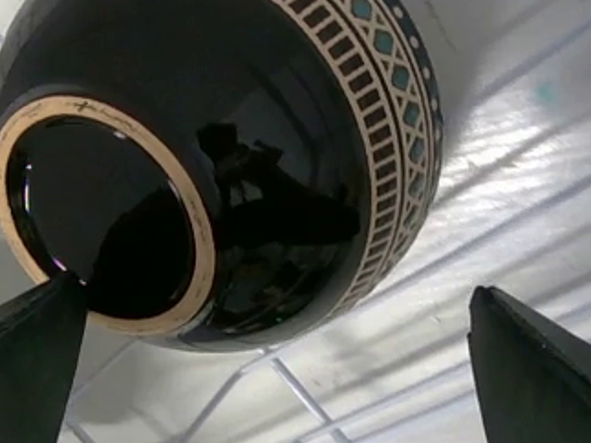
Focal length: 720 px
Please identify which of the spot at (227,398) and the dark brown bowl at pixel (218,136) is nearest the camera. The dark brown bowl at pixel (218,136)
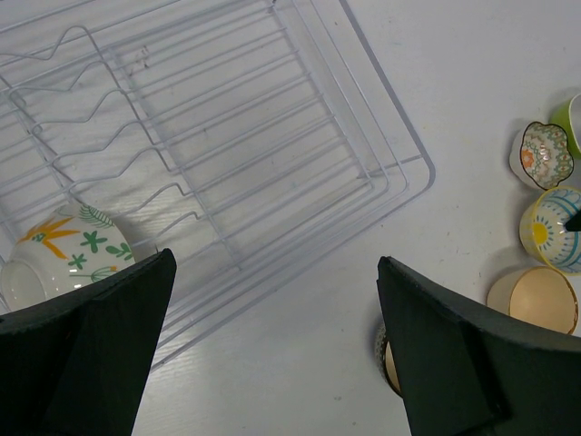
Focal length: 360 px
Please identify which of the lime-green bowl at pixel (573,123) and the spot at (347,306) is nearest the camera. The spot at (347,306)
